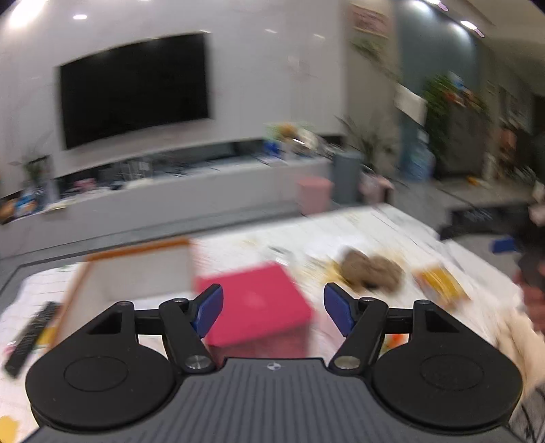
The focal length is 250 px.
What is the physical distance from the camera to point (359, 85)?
1.993 meters

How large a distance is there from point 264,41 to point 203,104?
71.7cm

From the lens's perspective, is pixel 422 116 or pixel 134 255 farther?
pixel 422 116

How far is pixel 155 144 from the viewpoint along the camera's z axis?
1.684m

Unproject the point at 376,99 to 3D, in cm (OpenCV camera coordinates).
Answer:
(101.3, -124.7, 210.1)

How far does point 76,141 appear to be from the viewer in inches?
53.32

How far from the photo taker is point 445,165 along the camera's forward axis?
7.801ft

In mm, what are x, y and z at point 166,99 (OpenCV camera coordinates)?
(-736, -885, 1491)

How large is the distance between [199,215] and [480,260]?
1666 mm

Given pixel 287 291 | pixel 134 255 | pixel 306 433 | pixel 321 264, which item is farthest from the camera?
pixel 321 264

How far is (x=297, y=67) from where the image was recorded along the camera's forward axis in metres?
1.768

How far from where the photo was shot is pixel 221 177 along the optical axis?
1712mm

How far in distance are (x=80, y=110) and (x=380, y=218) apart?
76.75 inches

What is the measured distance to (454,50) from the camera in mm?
2080

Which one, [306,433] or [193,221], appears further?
[193,221]

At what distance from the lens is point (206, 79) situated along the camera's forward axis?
4.994ft

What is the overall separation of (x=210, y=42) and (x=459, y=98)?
2.824 m
